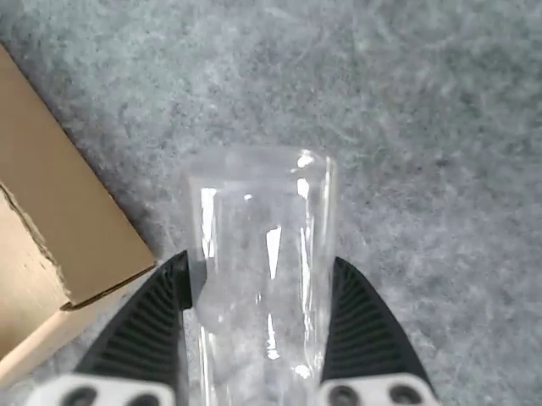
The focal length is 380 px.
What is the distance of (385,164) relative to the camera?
148 mm

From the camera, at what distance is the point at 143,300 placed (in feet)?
0.335

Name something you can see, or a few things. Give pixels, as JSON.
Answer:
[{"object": "clear held bottle", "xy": [258, 271]}]

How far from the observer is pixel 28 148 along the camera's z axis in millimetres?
168

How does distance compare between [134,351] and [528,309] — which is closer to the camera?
[134,351]

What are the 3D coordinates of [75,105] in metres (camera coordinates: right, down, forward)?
(-0.102, -0.050, 0.193)

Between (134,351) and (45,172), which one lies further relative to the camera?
(45,172)

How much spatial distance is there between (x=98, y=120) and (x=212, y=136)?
0.063 metres

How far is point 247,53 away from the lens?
0.522ft

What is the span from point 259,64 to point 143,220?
0.309ft

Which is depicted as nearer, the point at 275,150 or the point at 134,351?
the point at 134,351

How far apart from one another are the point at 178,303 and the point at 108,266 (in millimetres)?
72

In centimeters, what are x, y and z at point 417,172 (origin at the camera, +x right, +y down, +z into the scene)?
(5.2, -1.2, 14.5)

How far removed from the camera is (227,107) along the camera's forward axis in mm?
166

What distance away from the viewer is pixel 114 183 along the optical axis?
0.629 ft

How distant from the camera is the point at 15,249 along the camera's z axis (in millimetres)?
231

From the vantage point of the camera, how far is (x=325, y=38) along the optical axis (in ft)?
0.485

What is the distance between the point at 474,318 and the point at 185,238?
12.8 cm
